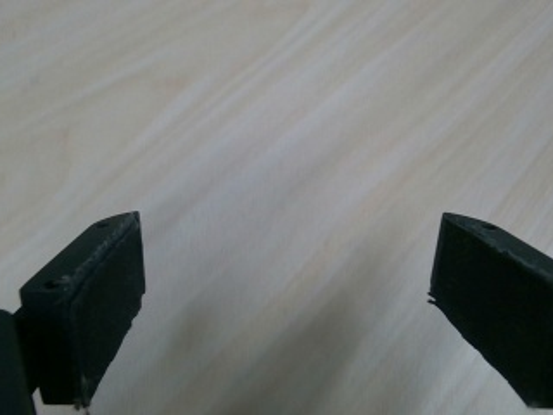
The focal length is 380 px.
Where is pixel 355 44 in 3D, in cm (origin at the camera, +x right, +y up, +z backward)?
(3.8, 7.9, -18.4)

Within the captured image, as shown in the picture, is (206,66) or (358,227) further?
(206,66)

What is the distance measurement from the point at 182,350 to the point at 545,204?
0.149 meters

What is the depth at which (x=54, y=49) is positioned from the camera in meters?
0.170

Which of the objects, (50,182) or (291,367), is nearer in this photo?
(291,367)

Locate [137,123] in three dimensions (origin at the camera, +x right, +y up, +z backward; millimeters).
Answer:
(-59, 35, -155)

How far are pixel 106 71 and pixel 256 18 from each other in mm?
78

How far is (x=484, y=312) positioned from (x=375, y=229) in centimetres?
6.3

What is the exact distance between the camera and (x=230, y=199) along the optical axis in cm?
14.4

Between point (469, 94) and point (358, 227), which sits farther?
point (469, 94)

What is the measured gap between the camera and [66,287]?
0.203ft

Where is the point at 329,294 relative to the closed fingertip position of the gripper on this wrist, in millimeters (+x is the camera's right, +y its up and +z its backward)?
(15, -23, -17)

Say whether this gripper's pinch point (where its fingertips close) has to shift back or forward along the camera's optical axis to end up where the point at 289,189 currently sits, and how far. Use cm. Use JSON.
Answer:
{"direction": "forward", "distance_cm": 3.4}

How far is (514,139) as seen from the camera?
166mm

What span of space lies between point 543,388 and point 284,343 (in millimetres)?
71

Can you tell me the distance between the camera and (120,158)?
0.485ft

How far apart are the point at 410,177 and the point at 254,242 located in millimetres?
69

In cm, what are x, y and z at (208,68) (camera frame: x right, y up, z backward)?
(-3.2, 6.4, -17.1)

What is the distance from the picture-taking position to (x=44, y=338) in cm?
6.2

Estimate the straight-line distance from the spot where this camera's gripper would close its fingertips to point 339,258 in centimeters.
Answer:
3.2

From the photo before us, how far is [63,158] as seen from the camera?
0.478ft

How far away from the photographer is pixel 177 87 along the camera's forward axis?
0.165 metres

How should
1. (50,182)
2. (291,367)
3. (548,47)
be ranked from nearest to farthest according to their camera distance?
1. (291,367)
2. (50,182)
3. (548,47)

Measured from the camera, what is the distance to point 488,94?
176mm

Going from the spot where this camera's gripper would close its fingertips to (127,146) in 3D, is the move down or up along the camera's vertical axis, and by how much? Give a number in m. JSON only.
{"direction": "up", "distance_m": 0.033}

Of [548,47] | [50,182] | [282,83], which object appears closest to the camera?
[50,182]

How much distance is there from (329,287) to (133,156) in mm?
92
